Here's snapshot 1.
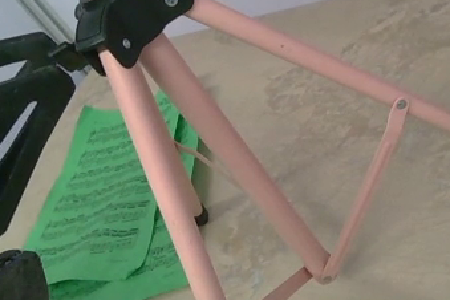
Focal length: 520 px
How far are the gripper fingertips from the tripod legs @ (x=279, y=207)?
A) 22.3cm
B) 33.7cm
A) 22.3cm
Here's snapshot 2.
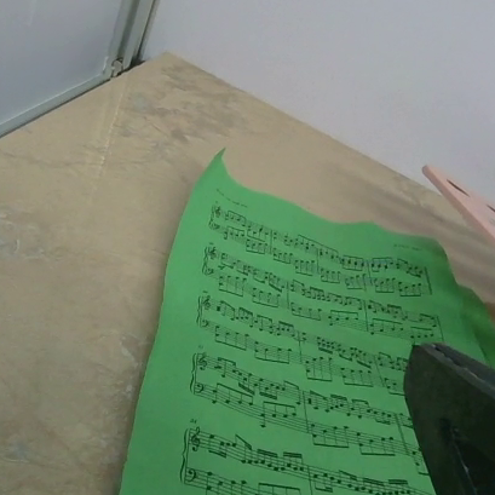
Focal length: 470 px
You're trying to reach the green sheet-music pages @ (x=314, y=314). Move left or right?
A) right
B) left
A) right
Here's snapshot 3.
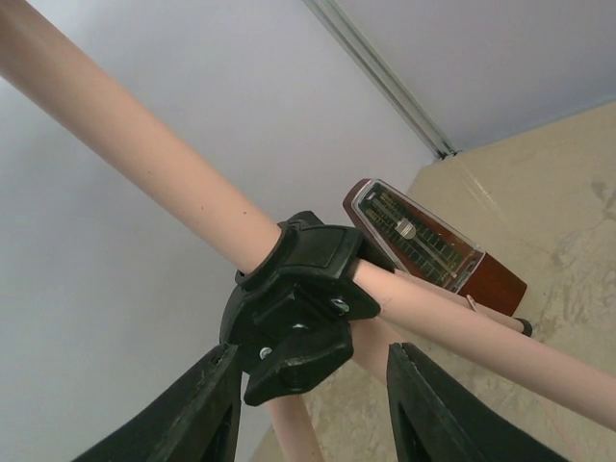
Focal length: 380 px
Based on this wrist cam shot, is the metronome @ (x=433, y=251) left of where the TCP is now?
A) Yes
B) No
B) No
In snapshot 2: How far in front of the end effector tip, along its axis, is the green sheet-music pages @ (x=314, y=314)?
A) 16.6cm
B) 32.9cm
A) 16.6cm
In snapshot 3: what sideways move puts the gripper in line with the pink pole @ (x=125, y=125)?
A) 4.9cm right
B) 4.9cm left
B) 4.9cm left
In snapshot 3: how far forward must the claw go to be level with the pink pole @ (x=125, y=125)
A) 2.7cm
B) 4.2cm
A) 2.7cm
